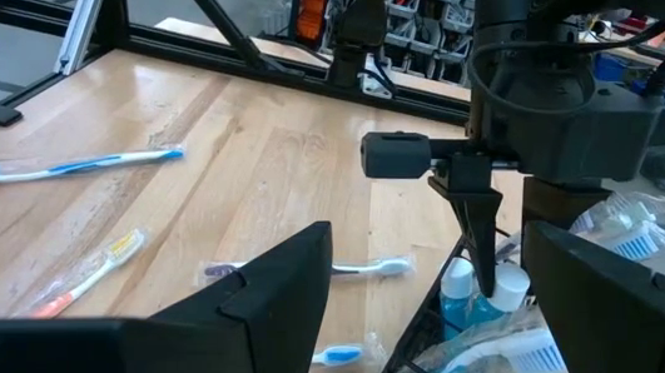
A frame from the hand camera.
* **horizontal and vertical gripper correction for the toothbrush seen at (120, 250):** 232 millimeters to the left, 126 millimeters down.
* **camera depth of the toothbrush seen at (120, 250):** 331 millimeters.
